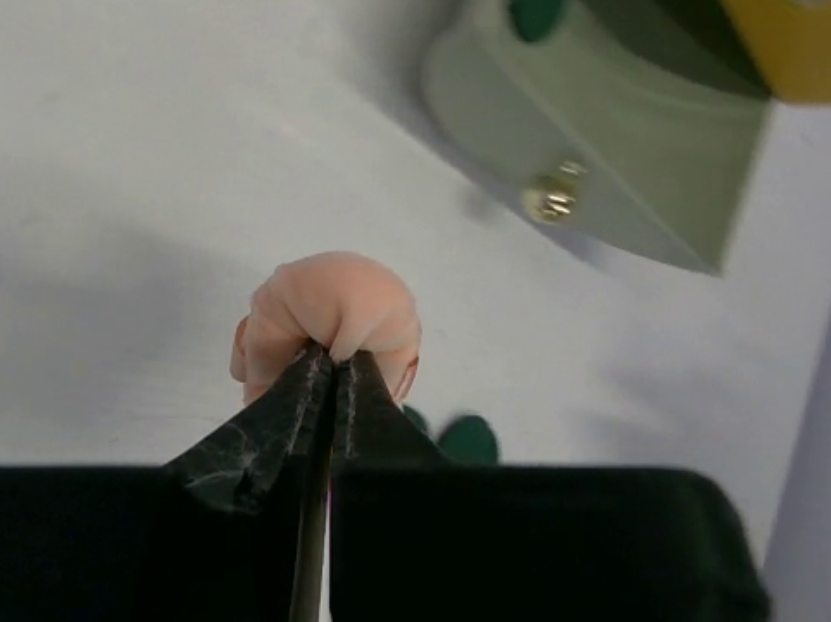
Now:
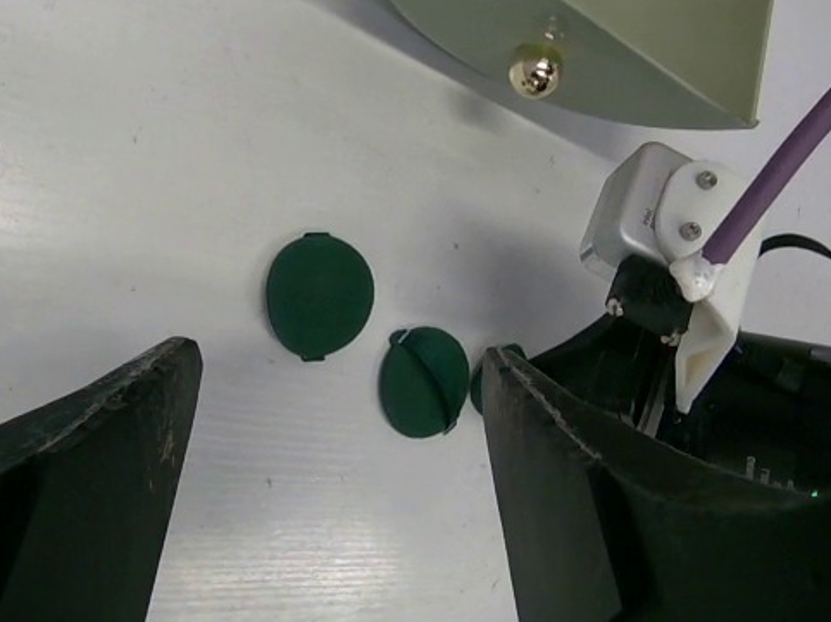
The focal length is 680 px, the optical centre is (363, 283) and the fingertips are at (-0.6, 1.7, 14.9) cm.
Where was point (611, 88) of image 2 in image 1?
[610, 223]
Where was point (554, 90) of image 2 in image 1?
[563, 218]
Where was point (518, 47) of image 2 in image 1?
[540, 176]
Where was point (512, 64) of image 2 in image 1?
[531, 188]
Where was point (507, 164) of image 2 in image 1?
[498, 259]
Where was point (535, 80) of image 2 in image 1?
[553, 210]
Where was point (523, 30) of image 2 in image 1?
[545, 161]
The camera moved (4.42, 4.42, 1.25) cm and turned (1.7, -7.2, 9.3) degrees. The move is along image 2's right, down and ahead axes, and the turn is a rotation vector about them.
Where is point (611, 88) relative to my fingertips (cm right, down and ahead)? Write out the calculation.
Same point in image 1: (610, 223)
Lens distortion: small
Corrected for the turn = (610, 223) rotated by (-1.7, 7.2, -9.3) degrees = (698, 192)
Parallax in y = 192 - 88 = 104 px
Pixels from centre = 192 - 283 = -91 px
Depth = (focal length × move down - pixels from centre × move ahead) / parallax = (680 × 4.42 - (-91) × 1.25) / 104 = (3005.6 - (-113.75)) / 104 = 3119.35 / 104 = 30.0 cm
Right of the camera = (x - centre x) × depth / focal length = (611 - 363) × 30.0 / 680 = 10.9 cm
Down from the camera = (y - centre y) × depth / focal length = (88 - 283) × 30.0 / 680 = -8.6 cm
Offset = (right, down, depth) - fingertips = (10.9, -8.6, 30.0) - (-0.6, 1.7, 14.9) = (11.5, -10.3, 15.1) cm
Between the fingers? no
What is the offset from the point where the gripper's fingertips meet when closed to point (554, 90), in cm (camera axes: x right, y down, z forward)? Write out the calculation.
Same point in image 1: (563, 218)
Lens distortion: small
Corrected for the turn = (563, 218) rotated by (-1.7, 7.2, -9.3) degrees = (646, 196)
Parallax in y = 196 - 90 = 106 px
Pixels from centre = 196 - 283 = -87 px
Depth = (focal length × move down - pixels from centre × move ahead) / parallax = (680 × 4.42 - (-87) × 1.25) / 106 = (3005.6 - (-108.75)) / 106 = 3114.35 / 106 = 29.4 cm
Right of the camera = (x - centre x) × depth / focal length = (554 - 363) × 29.4 / 680 = 8.3 cm
Down from the camera = (y - centre y) × depth / focal length = (90 - 283) × 29.4 / 680 = -8.3 cm
Offset = (right, down, depth) - fingertips = (8.3, -8.3, 29.4) - (-0.6, 1.7, 14.9) = (8.9, -10.0, 14.5) cm
Between the fingers? no
